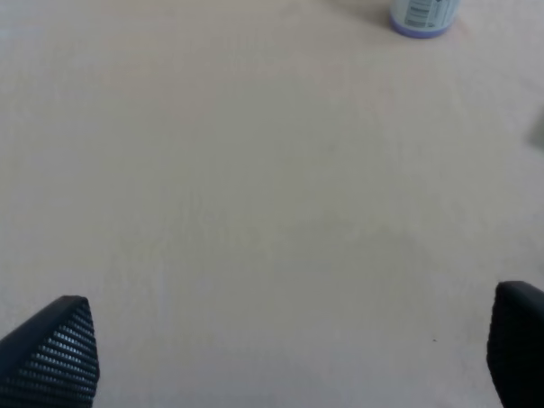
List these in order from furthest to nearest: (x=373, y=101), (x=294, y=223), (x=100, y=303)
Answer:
(x=373, y=101) > (x=294, y=223) > (x=100, y=303)

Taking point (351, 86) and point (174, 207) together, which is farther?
point (351, 86)

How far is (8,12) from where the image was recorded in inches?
22.16

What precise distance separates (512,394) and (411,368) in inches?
10.49

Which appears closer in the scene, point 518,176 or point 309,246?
point 309,246

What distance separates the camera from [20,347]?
9.4 cm

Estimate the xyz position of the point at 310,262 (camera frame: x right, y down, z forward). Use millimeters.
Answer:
(28, 43, 407)

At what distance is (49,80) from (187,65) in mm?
127

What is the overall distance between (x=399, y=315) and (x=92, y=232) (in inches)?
9.24

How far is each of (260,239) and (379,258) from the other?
9.0 cm

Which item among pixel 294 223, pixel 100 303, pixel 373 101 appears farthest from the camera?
pixel 373 101

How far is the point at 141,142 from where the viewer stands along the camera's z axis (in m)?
0.470

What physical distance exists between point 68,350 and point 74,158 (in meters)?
0.381

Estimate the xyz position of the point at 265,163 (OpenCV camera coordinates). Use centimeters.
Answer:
(-0.6, -3.4, 45.9)

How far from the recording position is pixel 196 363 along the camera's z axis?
0.365 meters

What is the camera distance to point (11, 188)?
17.38 inches

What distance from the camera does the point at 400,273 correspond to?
0.403 meters

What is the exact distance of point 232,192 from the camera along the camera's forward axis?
0.442 meters

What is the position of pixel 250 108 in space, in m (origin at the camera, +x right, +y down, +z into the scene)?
(-0.019, -0.086, 0.494)

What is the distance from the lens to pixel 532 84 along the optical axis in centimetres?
51.5

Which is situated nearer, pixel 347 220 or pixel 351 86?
pixel 347 220

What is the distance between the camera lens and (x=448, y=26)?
1.815ft

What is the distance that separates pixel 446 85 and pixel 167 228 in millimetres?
289
